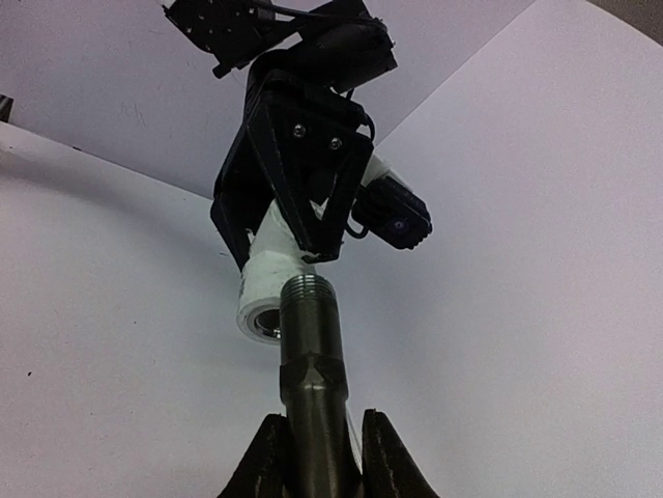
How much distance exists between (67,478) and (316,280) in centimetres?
39.3

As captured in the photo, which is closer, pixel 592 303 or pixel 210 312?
pixel 592 303

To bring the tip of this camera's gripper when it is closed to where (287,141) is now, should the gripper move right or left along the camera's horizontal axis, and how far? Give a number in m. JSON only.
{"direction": "left", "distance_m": 0.019}

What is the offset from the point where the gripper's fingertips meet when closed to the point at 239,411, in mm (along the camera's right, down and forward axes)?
(-129, 192, 397)

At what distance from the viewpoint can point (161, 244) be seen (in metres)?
0.587

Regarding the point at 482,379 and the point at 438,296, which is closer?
the point at 482,379

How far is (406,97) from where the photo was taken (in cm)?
73.2

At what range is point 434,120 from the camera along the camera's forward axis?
0.714m

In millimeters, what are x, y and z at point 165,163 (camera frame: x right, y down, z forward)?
(-330, -179, 679)

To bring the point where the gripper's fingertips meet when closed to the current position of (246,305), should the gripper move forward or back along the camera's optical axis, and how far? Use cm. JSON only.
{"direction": "forward", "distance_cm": 5.1}

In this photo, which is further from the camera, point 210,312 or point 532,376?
point 210,312

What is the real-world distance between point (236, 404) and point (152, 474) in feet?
0.587

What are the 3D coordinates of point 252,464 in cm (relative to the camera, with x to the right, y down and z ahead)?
(-1.6, 4.7, 6.7)

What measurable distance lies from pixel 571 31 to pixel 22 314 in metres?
1.037

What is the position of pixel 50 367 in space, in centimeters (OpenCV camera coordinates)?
(-33.0, 14.3, 32.7)

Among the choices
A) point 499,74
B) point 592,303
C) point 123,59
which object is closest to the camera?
point 592,303

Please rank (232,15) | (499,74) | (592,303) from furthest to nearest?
(499,74) > (592,303) > (232,15)

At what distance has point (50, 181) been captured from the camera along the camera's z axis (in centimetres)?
47.5

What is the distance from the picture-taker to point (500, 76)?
61.4 cm

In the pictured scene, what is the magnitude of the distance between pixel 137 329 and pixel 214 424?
0.175 metres

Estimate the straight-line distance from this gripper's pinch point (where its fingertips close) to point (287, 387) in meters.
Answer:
0.018

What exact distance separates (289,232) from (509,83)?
67.1cm

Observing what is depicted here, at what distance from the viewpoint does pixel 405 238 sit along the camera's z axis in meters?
0.248

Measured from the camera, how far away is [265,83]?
172 millimetres

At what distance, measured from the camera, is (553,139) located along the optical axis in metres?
0.514

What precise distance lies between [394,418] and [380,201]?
50.7 cm

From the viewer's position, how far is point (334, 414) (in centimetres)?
8.5
